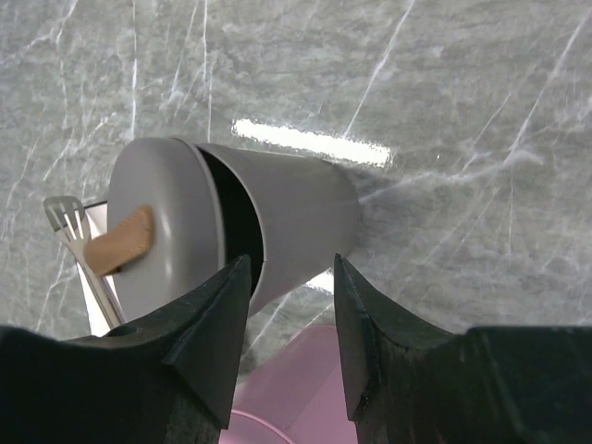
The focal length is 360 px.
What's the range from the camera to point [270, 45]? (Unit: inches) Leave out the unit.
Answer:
12.9
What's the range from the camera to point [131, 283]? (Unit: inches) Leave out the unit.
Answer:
7.2
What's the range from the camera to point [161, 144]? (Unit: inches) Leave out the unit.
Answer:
6.7
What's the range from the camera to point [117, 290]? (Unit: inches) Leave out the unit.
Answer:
7.7
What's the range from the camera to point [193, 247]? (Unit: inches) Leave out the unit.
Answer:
6.2
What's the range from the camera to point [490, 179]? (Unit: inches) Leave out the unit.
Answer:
10.4
